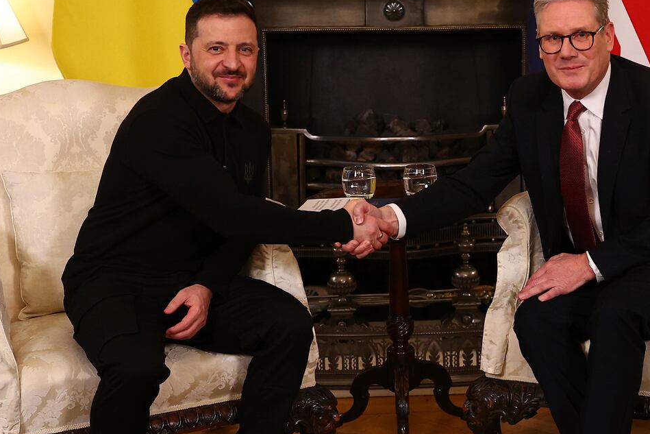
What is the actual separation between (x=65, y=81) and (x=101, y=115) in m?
0.15

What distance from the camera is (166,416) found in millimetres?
2423

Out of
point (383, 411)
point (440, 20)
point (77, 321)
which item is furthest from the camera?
point (440, 20)

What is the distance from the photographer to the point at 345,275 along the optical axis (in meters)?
3.35

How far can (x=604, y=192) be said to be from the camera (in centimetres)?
249

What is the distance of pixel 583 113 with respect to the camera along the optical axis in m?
2.54

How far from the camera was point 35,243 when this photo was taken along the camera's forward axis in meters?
2.69

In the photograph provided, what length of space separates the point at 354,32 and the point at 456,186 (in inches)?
56.3

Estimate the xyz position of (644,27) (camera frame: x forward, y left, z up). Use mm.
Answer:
(3529, -1037, 617)

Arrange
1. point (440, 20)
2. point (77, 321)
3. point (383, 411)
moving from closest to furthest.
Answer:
point (77, 321)
point (383, 411)
point (440, 20)

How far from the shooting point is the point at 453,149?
159 inches

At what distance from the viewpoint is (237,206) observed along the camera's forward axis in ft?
7.98

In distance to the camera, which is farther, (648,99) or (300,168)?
(300,168)

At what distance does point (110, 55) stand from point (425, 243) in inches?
46.6

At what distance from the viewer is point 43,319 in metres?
2.64

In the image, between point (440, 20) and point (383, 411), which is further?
point (440, 20)

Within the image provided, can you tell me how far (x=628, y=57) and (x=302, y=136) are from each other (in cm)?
114

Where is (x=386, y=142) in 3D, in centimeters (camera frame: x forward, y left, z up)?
(394, -22, 27)

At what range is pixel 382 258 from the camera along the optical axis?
3.99 m

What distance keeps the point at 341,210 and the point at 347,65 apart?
64.0 inches

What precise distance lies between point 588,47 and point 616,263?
0.49m

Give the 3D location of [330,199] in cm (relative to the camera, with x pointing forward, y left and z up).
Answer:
(280, -1, 4)

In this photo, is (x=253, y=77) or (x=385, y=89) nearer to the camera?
(x=253, y=77)
